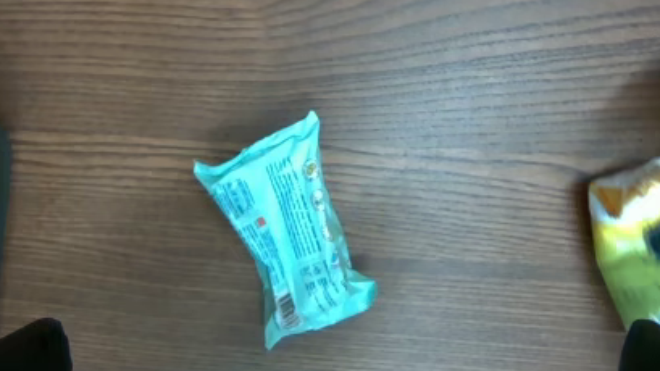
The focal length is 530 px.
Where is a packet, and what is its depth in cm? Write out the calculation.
Location: (265, 187)
Opposite edges: (255, 143), (330, 325)
Size in pixels = √((330 − 255)² + (325 − 143)²) = 197 px
Real size ≈ 11.9 cm
Distance from the camera = focal length × real size ÷ size in pixels = 530 × 11.9 ÷ 197 = 32.0 cm
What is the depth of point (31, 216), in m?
0.348
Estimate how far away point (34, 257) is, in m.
0.348
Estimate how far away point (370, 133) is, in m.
0.344
